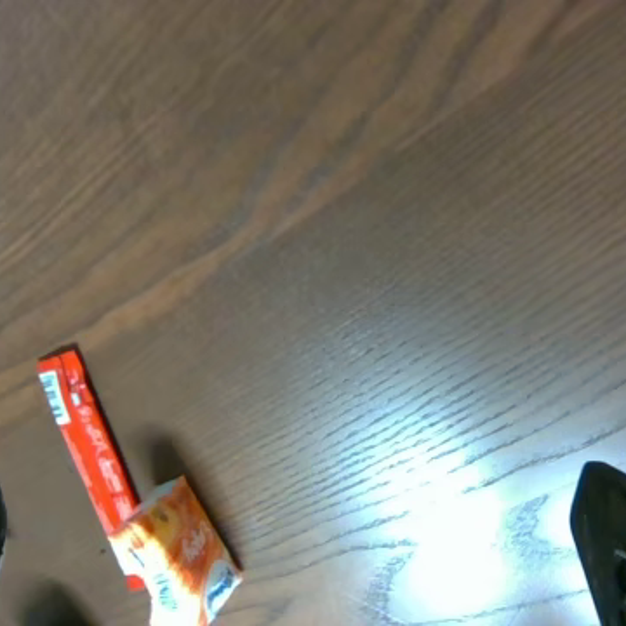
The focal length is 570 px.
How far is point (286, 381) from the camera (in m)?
0.305
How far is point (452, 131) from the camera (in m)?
0.253
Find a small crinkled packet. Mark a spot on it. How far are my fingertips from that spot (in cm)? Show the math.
Where the fingertips would meet: pixel (277, 517), depth ~ 9.5 cm
Small crinkled packet: pixel (169, 548), depth ~ 29.7 cm
Ahead = object depth - fingertip depth = 29.7 - 9.5 = 20.2 cm
Right of the fingertips ~ -5.7 cm
Down from the fingertips ~ 9.1 cm
Distance = sqrt(ahead**2 + right**2 + down**2) = sqrt(20.2**2 + (-5.7)**2 + 9.1**2) = 22.9 cm
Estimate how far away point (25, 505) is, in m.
0.382
